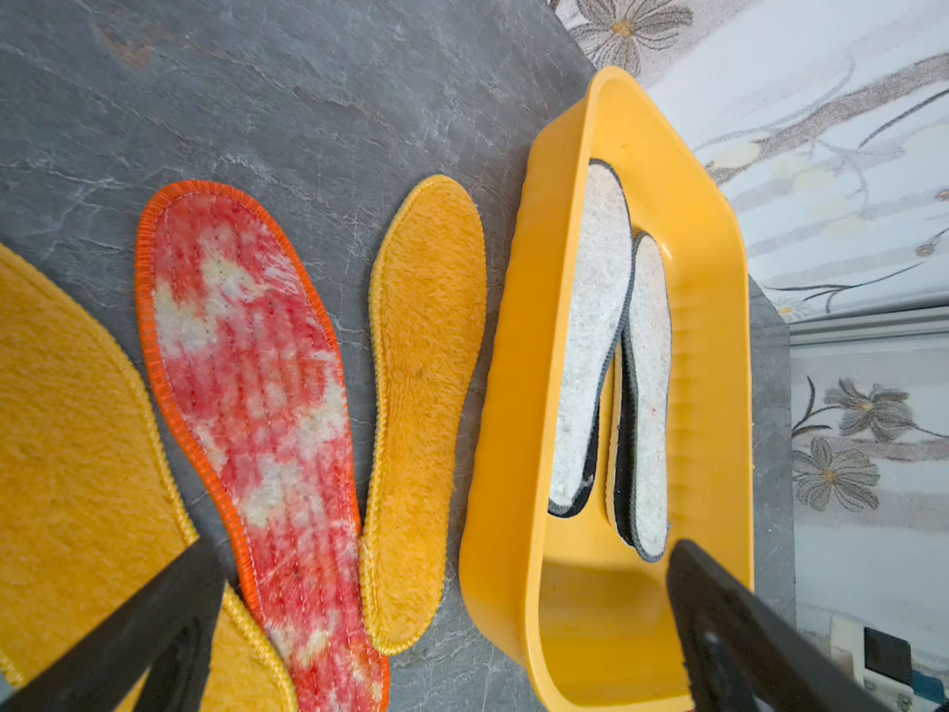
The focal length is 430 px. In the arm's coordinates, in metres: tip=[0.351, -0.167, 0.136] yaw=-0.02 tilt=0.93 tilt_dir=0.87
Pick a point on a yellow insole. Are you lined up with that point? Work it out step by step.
Yellow insole: pixel (427, 284)
Going straight down, the gripper lands at: (276, 493)
Offset right in the image: about 0.076 m
Offset up in the image: about 0.097 m
Image right, in the arm's axes = (cos(yaw), sin(yaw)) = (cos(-0.02), sin(-0.02)) = (1.000, -0.020)
Image up, in the arm's axes = (-sin(yaw), cos(yaw)) = (0.020, 1.000)
Move = offset right * image right + offset up * image up = 0.076 * (1.000, -0.020) + 0.097 * (0.020, 1.000) = (0.078, 0.095) m
Goal = tip + move = (0.351, -0.167) + (0.078, 0.095) = (0.429, -0.072) m
Distance to move = sqrt(0.078^2 + 0.095^2) = 0.123 m
Lined up (within 0.02 m)? 0.123 >= 0.02, so no
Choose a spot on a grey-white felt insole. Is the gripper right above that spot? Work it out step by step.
Grey-white felt insole: pixel (604, 249)
Going straight down, the gripper lands at: (276, 493)
Offset right in the image: about 0.224 m
Offset up in the image: about 0.144 m
Image right, in the arm's axes = (cos(yaw), sin(yaw)) = (cos(-0.02), sin(-0.02)) = (1.000, -0.020)
Image up, in the arm's axes = (-sin(yaw), cos(yaw)) = (0.020, 1.000)
Move = offset right * image right + offset up * image up = 0.224 * (1.000, -0.020) + 0.144 * (0.020, 1.000) = (0.227, 0.140) m
Goal = tip + move = (0.351, -0.167) + (0.227, 0.140) = (0.578, -0.027) m
Distance to move = sqrt(0.227^2 + 0.140^2) = 0.267 m
Lined up (within 0.02 m)? 0.267 >= 0.02, so no
